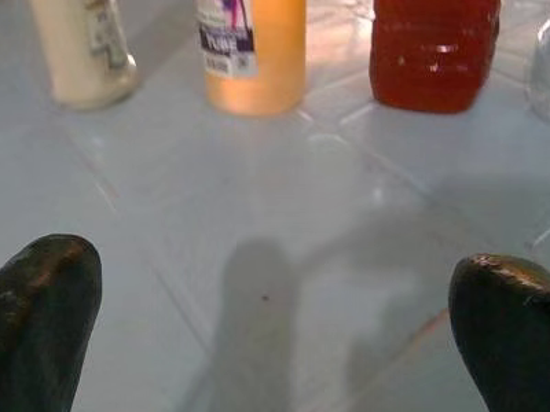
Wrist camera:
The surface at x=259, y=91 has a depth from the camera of 0.329 m.
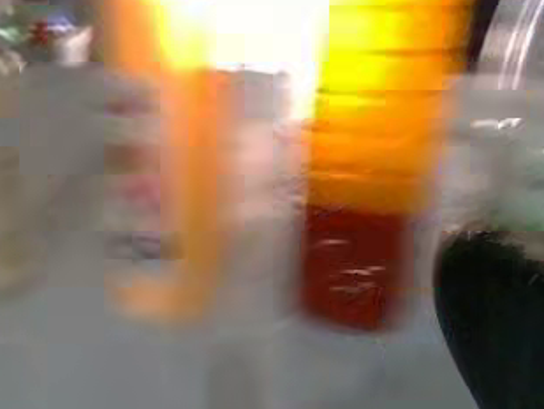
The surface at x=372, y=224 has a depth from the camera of 0.297 m.
